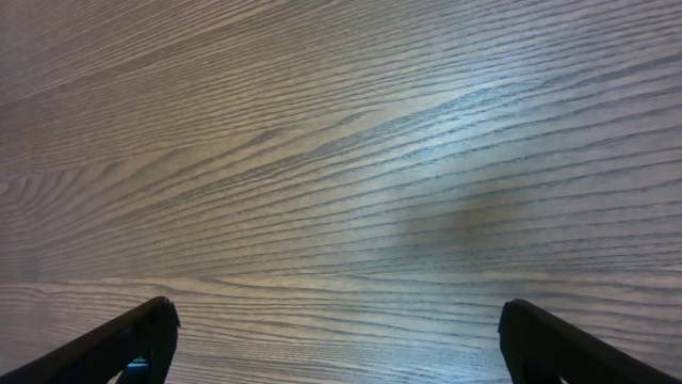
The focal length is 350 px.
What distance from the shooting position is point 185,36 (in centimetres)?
30.4

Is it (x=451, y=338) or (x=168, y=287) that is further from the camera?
(x=168, y=287)

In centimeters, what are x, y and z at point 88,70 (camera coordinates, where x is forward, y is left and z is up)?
(34.9, 25.4, 12.2)

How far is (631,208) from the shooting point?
200mm

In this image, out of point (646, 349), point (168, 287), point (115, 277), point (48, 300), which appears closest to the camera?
point (646, 349)

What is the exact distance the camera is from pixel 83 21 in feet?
1.14

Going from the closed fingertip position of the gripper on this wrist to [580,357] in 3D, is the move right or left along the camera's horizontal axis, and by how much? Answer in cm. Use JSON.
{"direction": "right", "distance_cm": 4.6}

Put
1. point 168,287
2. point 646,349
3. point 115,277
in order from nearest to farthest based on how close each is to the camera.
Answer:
point 646,349, point 168,287, point 115,277

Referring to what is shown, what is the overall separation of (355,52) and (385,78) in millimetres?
30

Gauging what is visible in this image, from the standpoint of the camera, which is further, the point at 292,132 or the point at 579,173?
the point at 292,132

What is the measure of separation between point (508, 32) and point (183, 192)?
287mm

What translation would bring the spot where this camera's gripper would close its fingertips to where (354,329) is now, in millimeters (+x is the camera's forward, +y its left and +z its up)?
(172, -13, -72)

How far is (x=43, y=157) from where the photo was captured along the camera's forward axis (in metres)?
0.38

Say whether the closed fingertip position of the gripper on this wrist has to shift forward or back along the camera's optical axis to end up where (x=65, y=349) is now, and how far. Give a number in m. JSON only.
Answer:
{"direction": "back", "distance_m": 0.031}

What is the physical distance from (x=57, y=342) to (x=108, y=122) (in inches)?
10.58

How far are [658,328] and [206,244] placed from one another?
1.070 feet

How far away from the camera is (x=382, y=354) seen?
0.26 meters

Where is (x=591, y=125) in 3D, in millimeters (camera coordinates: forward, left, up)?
(204, -151, 39)

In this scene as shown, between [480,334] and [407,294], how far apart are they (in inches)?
2.13

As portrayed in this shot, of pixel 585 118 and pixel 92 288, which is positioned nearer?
pixel 585 118

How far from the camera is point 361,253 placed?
10.24 inches

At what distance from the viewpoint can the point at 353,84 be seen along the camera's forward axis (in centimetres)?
25.4

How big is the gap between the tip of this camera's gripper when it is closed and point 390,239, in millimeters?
162

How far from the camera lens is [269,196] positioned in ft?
0.94

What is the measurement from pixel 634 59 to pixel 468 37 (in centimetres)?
9.2

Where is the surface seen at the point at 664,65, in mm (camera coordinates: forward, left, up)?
(191, -181, 69)

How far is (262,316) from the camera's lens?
295mm
